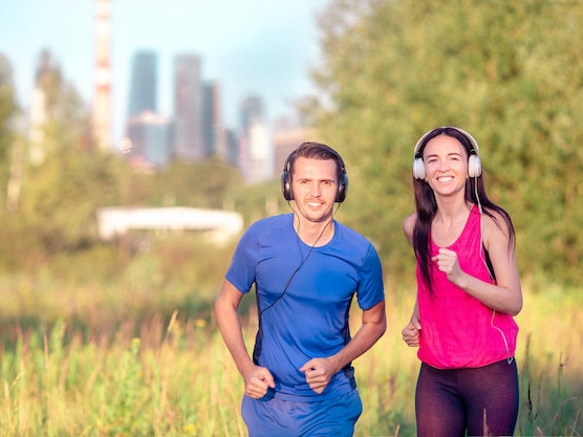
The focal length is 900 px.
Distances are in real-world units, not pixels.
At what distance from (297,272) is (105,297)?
12.7m

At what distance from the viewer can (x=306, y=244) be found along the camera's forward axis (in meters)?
3.26

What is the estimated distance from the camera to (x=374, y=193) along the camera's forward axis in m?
17.5

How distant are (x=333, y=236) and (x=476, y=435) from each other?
89 centimetres

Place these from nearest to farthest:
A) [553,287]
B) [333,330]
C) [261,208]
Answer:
[333,330]
[553,287]
[261,208]

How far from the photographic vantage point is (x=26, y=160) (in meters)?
40.1

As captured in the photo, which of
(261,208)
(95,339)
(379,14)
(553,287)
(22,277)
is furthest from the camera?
(261,208)

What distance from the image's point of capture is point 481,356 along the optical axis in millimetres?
3271

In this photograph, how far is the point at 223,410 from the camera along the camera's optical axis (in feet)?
17.0

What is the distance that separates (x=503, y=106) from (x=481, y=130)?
0.81 metres

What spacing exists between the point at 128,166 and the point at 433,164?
56.6 metres

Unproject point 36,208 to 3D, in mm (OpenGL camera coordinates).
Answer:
(-10093, 414, -35279)

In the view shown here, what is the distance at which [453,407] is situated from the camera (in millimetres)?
3344

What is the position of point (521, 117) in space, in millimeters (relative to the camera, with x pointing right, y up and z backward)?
(3941, 1724, -15388)

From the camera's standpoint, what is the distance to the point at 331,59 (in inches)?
1151

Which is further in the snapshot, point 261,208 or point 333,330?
point 261,208

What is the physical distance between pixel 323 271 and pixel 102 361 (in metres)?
4.55

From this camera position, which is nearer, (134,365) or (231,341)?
(231,341)

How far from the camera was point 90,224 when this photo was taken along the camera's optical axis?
33.0 m

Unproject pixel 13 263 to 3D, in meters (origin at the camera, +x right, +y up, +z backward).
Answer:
(-8.55, -1.39, -27.41)

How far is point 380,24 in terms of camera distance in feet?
90.6

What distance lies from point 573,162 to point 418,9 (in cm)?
622

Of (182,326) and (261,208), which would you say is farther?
(261,208)
